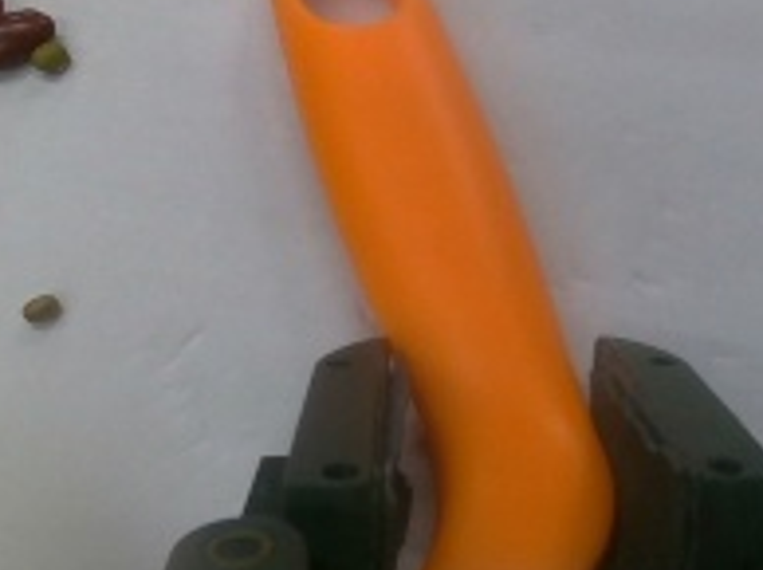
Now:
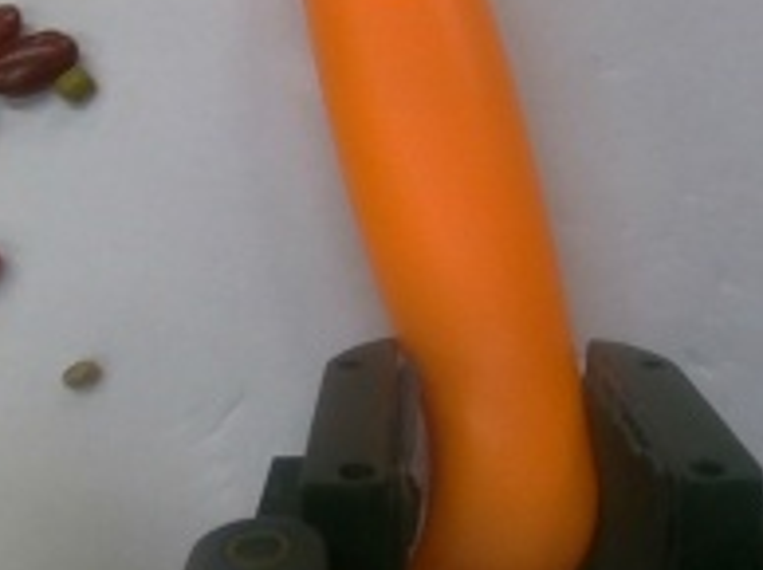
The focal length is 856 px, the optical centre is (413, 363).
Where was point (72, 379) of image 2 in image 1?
[32, 312]
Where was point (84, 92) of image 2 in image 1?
[59, 64]
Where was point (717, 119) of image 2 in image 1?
[651, 71]
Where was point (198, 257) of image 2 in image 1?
[161, 203]
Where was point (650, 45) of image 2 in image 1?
[587, 12]
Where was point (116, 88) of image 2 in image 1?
[90, 62]
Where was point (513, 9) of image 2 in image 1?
out of view
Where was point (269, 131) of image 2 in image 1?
[232, 93]
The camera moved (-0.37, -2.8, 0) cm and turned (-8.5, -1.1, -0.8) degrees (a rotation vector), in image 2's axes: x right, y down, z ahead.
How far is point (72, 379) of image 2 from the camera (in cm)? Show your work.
In image 1: (32, 312)
Lens distortion: small
With the camera's turn undone = (32, 312) rotated by (8.5, 1.1, 0.8) degrees = (46, 178)
Disparity in y = 178 − 379 = -201 px
Pixels from centre = 178 − 363 = -185 px
Depth = (focal length × move down − pixels from centre × move ahead) ÷ disparity = (856 × (-2.8) − (-185) × 0) ÷ (-201) = (-2396.8 − 0) ÷ (-201) = -2396.8 ÷ (-201) = 11.9 cm
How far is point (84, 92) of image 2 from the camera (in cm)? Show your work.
In image 1: (59, 64)
Lens distortion: small
With the camera's turn undone = (59, 64) rotated by (8.5, 1.1, 0.8) degrees = (61, -90)
Disparity in y = -90 − 92 = -182 px
Pixels from centre = -90 − 363 = -453 px
Depth = (focal length × move down − pixels from centre × move ahead) ÷ disparity = (856 × (-2.8) − (-453) × 0) ÷ (-182) = (-2396.8 − 0) ÷ (-182) = -2396.8 ÷ (-182) = 13.2 cm
